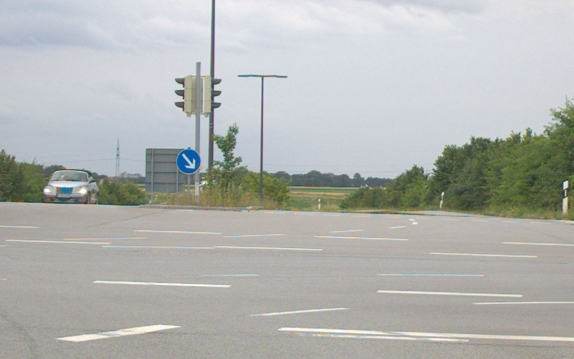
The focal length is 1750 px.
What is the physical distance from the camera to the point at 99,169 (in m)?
67.2

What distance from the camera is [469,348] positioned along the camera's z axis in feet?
43.8

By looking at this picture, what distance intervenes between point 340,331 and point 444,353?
1349mm

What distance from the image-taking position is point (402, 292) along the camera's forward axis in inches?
702

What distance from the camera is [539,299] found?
17628mm

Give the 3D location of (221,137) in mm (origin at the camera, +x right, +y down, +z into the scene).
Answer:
(-1564, -978, 41534)

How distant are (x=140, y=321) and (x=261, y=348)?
1803 mm

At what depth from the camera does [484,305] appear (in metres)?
16.9

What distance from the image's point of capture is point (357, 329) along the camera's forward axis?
570 inches

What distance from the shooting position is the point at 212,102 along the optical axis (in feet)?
144

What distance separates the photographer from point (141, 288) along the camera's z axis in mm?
17581

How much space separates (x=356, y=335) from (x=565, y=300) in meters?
4.27

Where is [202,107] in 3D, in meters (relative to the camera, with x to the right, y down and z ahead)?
(-2.12, -1.79, 43.90)

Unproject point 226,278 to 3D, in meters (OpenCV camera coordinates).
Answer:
(-0.66, 1.07, 19.02)

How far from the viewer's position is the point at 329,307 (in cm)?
1624
